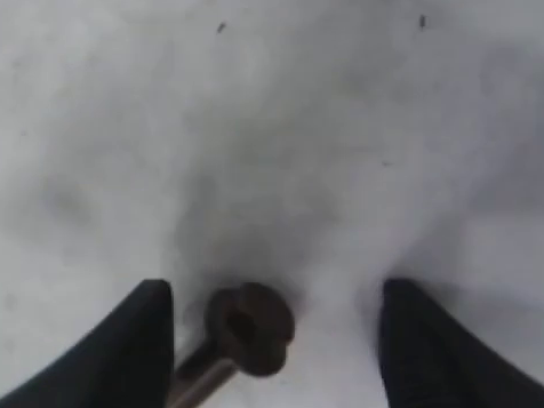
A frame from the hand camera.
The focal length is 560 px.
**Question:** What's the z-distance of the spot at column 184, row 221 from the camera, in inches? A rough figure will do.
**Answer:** around 5 inches

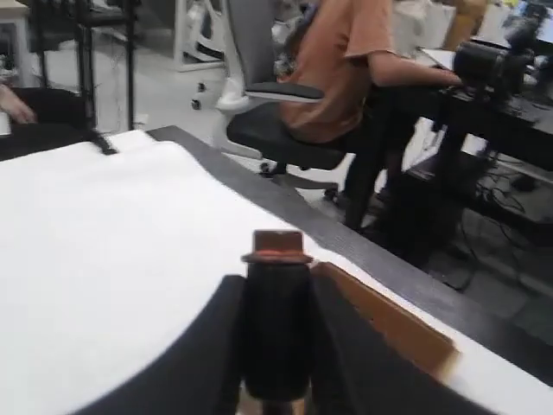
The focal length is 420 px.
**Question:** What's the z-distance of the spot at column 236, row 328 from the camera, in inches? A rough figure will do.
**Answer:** around 4 inches

